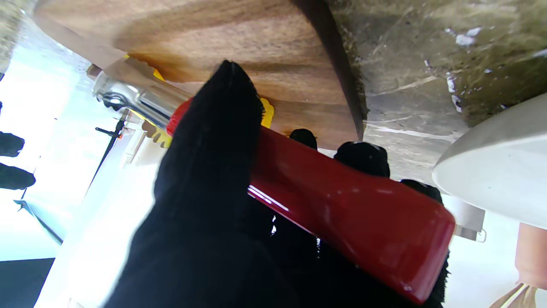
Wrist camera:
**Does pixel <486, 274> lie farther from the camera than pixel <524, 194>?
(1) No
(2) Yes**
2

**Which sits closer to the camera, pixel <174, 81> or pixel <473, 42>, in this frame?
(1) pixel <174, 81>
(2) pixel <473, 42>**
2

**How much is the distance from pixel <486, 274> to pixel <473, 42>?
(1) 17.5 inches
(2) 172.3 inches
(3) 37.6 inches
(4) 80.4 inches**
1

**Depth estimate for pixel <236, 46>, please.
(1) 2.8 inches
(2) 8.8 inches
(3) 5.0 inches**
3

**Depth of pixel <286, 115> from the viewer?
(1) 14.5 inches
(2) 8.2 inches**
2

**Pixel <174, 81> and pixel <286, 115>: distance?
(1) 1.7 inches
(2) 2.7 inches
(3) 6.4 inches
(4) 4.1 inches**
4

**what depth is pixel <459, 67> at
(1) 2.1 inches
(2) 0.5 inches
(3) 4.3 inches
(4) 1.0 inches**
3

